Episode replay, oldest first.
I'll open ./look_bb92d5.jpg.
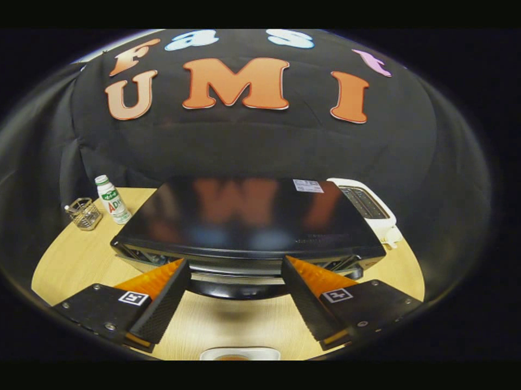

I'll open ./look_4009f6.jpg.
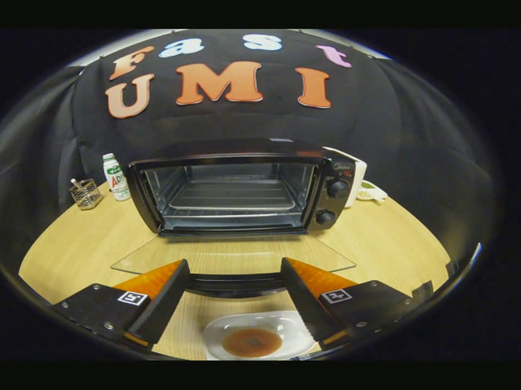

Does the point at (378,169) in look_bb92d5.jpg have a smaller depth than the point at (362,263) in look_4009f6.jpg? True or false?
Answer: false
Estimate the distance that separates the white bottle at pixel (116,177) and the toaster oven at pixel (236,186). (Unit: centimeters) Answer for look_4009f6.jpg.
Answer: approx. 38.1 centimetres
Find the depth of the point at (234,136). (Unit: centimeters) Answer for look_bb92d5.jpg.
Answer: approx. 64.0 centimetres
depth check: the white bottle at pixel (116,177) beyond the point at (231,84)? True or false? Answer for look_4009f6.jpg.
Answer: false
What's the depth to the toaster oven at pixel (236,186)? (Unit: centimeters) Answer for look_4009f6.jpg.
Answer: approx. 42.8 centimetres
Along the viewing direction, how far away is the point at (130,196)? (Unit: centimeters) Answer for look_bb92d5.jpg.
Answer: approx. 57.5 centimetres
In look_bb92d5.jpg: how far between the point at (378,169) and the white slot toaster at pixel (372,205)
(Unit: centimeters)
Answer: approx. 45.3 centimetres
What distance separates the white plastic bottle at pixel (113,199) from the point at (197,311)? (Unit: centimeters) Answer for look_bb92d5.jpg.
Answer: approx. 40.0 centimetres
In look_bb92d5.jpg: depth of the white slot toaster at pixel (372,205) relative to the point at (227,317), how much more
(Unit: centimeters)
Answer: approx. 12.1 centimetres
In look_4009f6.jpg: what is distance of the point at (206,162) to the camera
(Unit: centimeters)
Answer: approx. 23.4 centimetres
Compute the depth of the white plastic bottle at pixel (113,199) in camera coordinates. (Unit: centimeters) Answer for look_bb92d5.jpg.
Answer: approx. 36.4 centimetres
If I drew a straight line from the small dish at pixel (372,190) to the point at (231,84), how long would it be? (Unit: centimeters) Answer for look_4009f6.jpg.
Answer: approx. 76.8 centimetres
